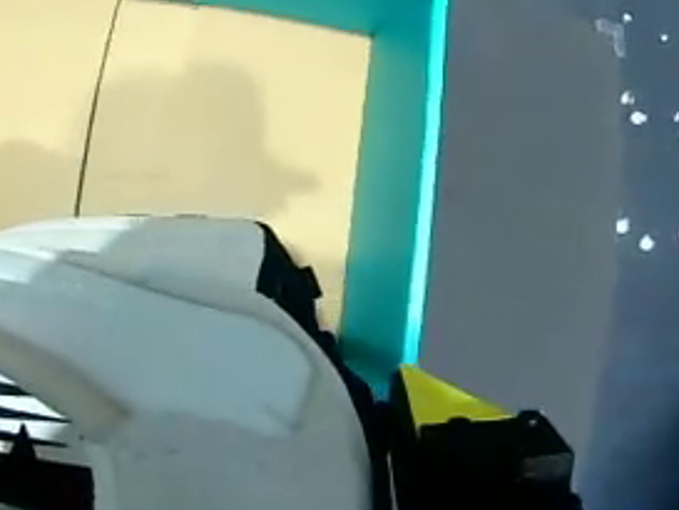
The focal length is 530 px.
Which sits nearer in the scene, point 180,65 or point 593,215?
point 180,65

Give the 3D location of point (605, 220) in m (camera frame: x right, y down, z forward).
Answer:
(0.265, -0.028, 0.479)

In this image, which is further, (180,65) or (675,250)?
(675,250)

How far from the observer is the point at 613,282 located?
0.483 m

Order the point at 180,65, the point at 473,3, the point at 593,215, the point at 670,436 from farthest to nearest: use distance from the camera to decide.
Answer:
the point at 670,436 > the point at 593,215 > the point at 473,3 > the point at 180,65

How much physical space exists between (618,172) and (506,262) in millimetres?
166

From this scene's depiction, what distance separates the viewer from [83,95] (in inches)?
14.08

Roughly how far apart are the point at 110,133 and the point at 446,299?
0.301 metres

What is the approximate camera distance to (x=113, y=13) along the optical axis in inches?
14.11

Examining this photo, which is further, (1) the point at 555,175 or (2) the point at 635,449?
(2) the point at 635,449

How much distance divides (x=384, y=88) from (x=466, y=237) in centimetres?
15.2

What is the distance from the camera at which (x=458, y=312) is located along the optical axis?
0.442m

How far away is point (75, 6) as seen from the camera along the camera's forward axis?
350mm

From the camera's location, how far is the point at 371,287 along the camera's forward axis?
1.126ft

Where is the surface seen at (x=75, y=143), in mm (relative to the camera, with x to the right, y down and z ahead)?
(-201, -79, 359)

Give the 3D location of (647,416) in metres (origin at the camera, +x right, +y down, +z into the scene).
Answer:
(0.346, 0.197, 0.510)

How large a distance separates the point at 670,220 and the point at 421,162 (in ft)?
1.291

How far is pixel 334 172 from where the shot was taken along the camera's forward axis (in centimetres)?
40.7

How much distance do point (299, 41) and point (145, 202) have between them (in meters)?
0.175

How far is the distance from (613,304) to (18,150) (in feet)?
1.827

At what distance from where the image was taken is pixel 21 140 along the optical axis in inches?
13.69

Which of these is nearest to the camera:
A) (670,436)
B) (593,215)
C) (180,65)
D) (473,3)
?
(180,65)

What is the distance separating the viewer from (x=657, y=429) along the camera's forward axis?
517 mm
